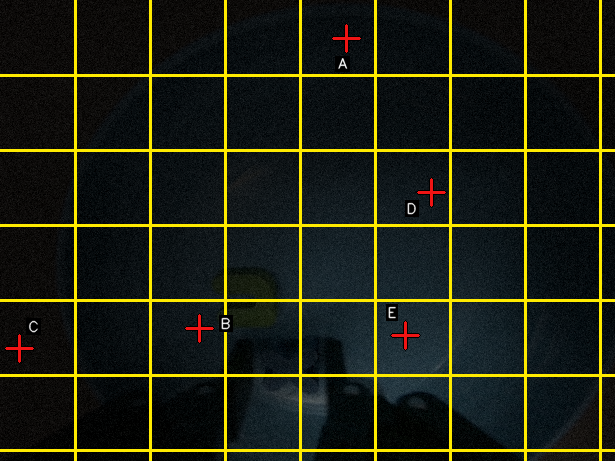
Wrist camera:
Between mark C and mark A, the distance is 19.7cm.
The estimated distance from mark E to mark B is 8.8cm.
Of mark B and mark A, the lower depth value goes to mark A.
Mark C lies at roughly 17.5cm from the camera.
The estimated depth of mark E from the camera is 15.7cm.
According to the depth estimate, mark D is 13.9cm from the camera.
